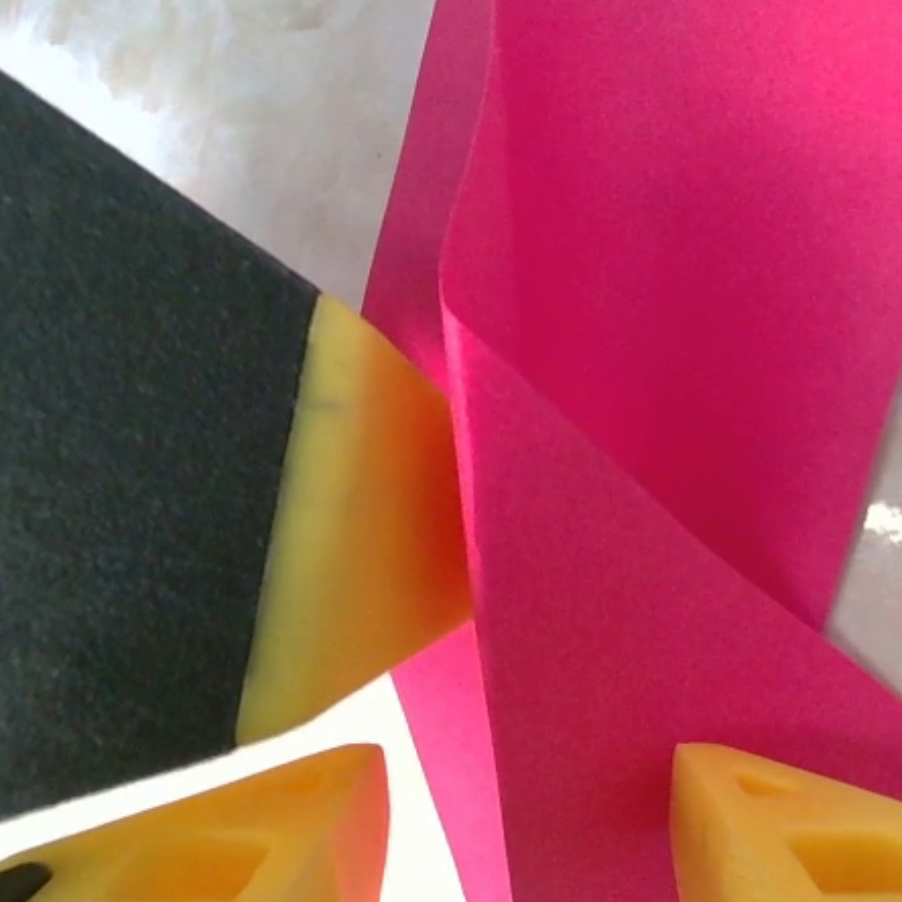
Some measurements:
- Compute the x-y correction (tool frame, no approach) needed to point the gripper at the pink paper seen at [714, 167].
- right 25 mm, up 64 mm
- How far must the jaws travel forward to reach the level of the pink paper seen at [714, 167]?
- 47 mm
